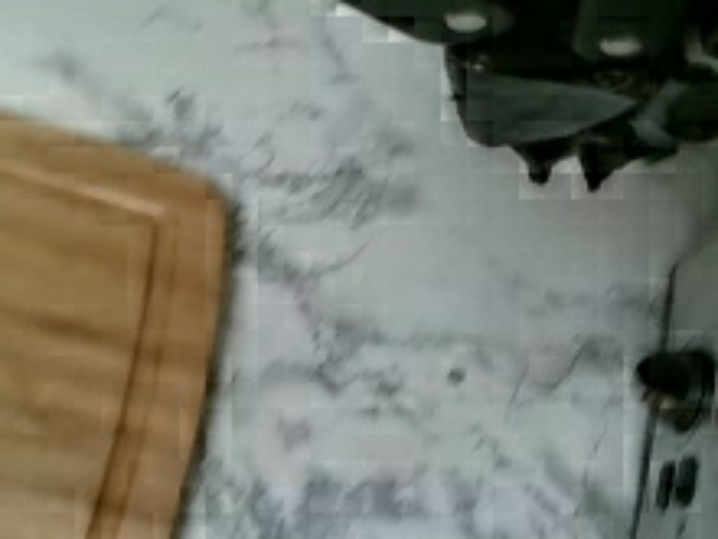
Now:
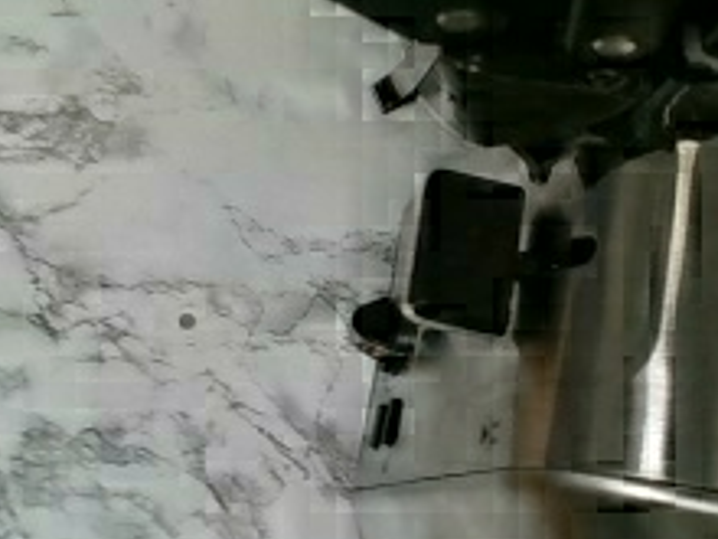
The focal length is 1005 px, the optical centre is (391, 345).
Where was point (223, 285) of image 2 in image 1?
[489, 341]
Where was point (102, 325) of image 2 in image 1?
[377, 379]
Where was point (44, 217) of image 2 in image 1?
[323, 274]
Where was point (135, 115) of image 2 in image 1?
[406, 174]
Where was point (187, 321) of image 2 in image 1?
[456, 377]
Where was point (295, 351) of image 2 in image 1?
[559, 408]
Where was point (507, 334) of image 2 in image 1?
out of view
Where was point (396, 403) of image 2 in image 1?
[690, 461]
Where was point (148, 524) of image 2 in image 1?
out of view
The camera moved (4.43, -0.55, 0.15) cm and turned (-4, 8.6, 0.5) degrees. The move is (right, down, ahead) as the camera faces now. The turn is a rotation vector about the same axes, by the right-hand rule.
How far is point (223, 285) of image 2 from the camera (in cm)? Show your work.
Same point in image 1: (489, 341)
Lens distortion: small
Without the rotation = (489, 341) rotated by (4, -8.6, -0.5) degrees = (337, 271)
Parallax in x = 337 - 223 = 114 px
Pixels from centre = 337 - 391 = -54 px
Depth = (focal length · move right - pixels from centre · move ahead) / parallax = (1005 · 4.43 - (-54) · 0.15) / 114 = (4452.15 - (-8.1)) / 114 = 4460.25 / 114 = 39.1 cm
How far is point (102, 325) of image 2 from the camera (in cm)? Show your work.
Same point in image 1: (377, 379)
Lens distortion: small
Without the rotation = (377, 379) rotated by (4, -8.6, -0.5) degrees = (225, 309)
Parallax in x = 225 - 102 = 123 px
Pixels from centre = 225 - 391 = -166 px
Depth = (focal length · move right - pixels from centre · move ahead) / parallax = (1005 · 4.43 - (-166) · 0.15) / 123 = (4452.15 - (-24.9)) / 123 = 4477.05 / 123 = 36.4 cm
